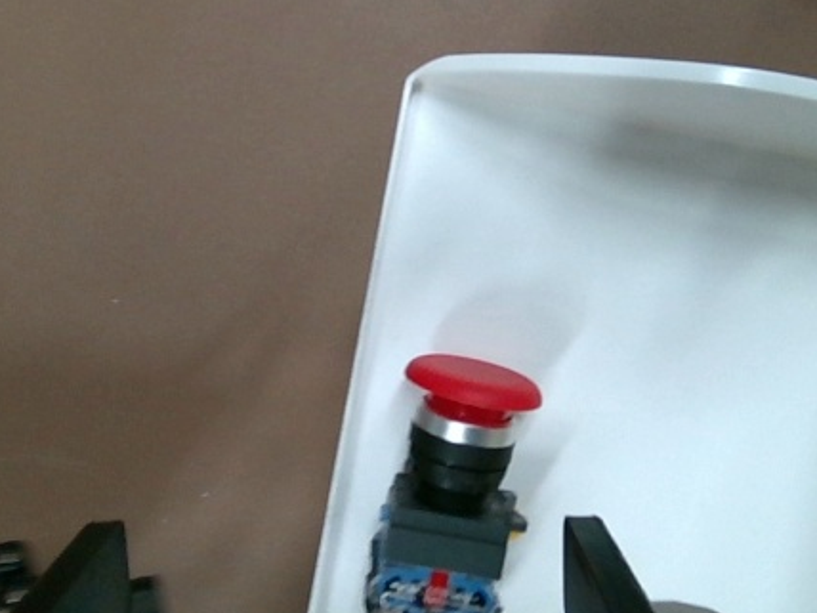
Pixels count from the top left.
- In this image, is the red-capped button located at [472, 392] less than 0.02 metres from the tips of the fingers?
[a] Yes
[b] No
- b
